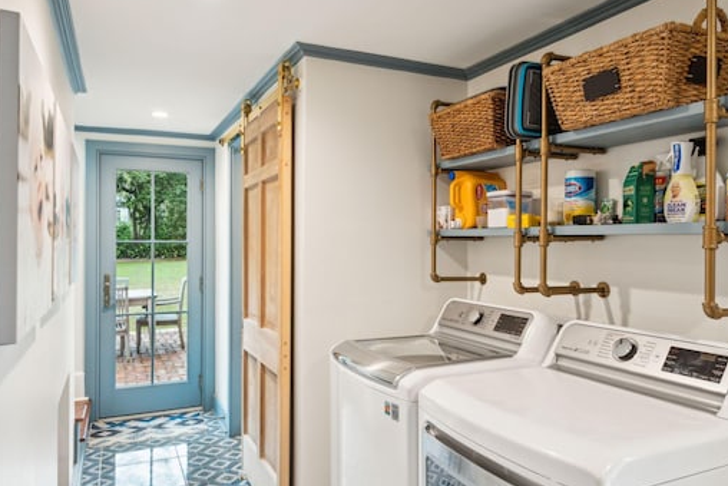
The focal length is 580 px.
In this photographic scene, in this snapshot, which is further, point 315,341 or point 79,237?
point 79,237

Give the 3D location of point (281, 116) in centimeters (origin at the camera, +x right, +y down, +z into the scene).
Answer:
(-37, -57, 258)

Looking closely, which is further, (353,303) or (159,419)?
(159,419)

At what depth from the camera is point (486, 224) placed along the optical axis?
2.54m

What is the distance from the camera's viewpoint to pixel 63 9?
6.66 ft

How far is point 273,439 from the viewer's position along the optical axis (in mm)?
2854

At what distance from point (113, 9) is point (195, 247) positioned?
2.69m

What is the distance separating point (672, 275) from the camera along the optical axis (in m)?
1.86

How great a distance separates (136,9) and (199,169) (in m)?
2.57

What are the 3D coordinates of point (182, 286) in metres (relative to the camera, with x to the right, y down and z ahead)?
(-1.46, 0.35, 4.60)

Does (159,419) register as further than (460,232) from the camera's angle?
Yes

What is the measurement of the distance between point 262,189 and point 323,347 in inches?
35.9

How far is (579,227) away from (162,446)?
3152 mm

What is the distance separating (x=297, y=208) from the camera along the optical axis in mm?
2593

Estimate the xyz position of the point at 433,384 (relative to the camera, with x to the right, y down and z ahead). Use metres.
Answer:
(0.21, 0.43, 1.75)

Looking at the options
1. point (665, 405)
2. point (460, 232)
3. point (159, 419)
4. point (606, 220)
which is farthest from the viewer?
point (159, 419)

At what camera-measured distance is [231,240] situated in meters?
4.15

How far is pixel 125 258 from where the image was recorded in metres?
4.43

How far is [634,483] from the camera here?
1148mm

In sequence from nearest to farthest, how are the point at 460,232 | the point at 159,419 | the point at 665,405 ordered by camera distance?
1. the point at 665,405
2. the point at 460,232
3. the point at 159,419

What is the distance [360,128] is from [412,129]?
10.7 inches

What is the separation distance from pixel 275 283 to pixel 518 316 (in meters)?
1.18

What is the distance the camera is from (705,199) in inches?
60.1
